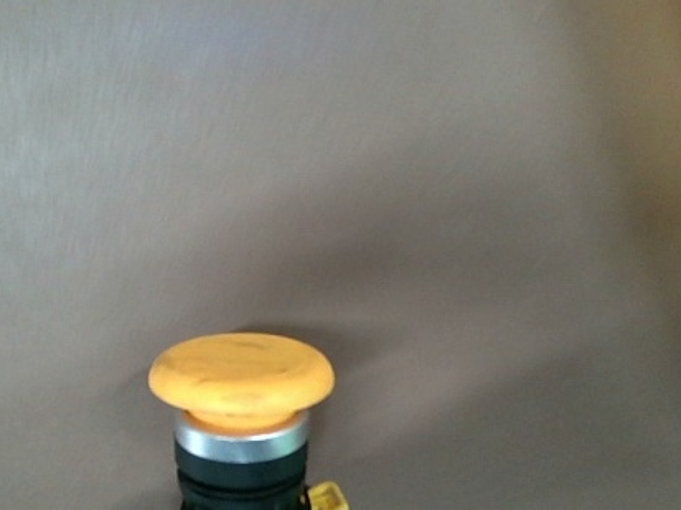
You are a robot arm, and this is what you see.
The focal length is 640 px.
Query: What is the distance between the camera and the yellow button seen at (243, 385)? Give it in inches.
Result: Somewhere near 5.1 in.
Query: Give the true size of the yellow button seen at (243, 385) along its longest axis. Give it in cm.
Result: 3.9 cm end to end.
